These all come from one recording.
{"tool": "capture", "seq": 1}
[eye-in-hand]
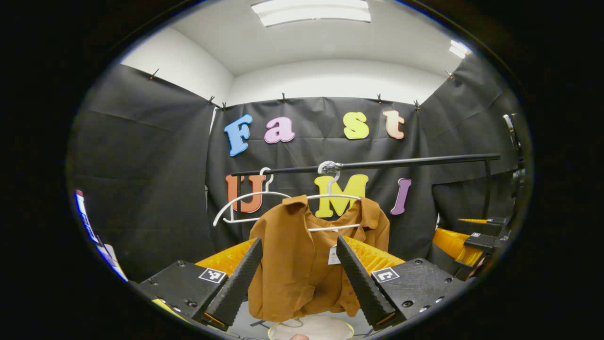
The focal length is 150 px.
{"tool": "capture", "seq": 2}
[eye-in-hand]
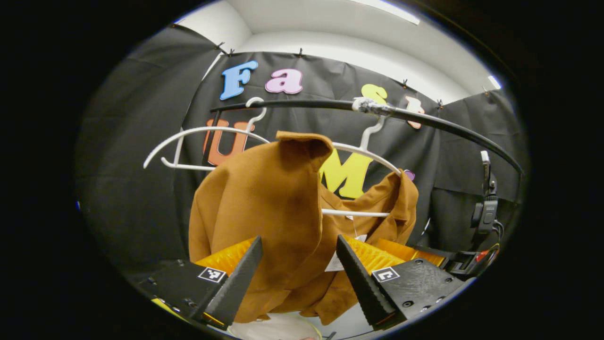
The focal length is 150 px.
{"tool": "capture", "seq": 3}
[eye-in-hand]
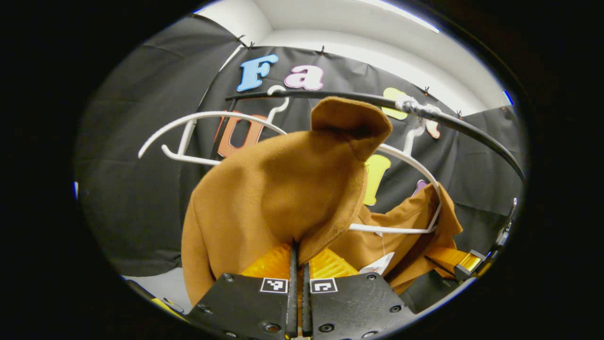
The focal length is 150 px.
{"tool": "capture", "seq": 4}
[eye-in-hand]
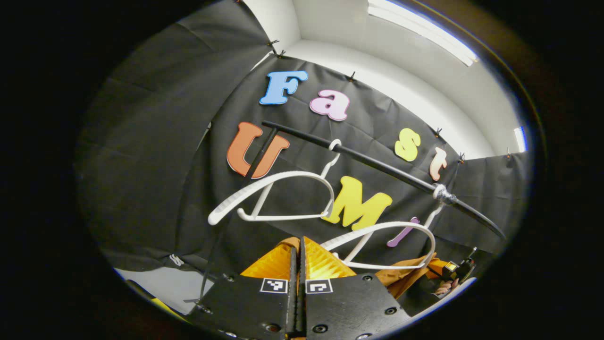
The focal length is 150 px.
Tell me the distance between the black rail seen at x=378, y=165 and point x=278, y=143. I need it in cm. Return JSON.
{"result_cm": 52.7}

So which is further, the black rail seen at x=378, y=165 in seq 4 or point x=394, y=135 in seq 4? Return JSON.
{"result": "point x=394, y=135 in seq 4"}

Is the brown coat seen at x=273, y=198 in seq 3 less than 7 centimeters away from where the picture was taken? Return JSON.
{"result": false}

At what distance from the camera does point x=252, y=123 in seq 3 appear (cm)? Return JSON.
{"result_cm": 64.2}

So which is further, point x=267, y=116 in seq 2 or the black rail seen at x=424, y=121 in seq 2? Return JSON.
{"result": "point x=267, y=116 in seq 2"}

